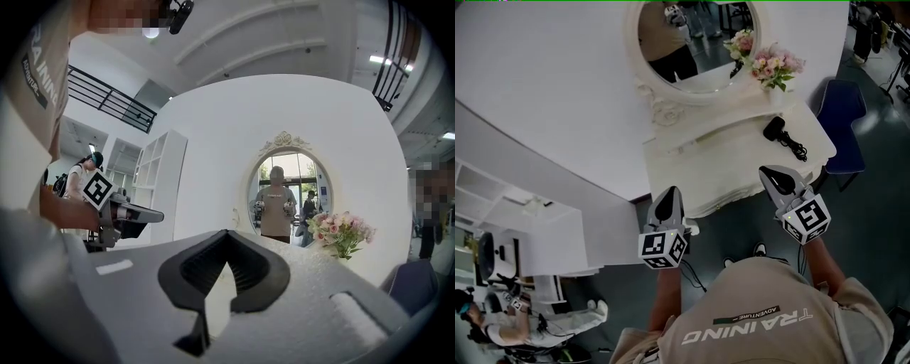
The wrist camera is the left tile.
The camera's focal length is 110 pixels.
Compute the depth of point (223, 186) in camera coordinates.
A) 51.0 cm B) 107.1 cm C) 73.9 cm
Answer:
C
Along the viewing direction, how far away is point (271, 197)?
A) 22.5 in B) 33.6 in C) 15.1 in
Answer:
A
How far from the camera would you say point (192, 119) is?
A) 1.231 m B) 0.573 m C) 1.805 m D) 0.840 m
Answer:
A
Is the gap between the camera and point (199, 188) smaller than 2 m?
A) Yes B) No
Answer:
A
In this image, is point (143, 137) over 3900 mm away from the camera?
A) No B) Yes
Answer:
A
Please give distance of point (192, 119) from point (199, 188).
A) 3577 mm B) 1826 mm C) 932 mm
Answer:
C
